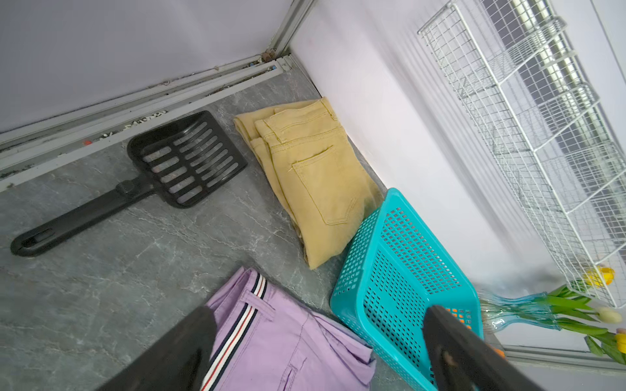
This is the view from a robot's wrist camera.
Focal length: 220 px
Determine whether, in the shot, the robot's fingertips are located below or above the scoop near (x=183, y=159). Below
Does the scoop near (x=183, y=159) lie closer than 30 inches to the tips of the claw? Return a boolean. True
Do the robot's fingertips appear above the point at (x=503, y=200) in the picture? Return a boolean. False
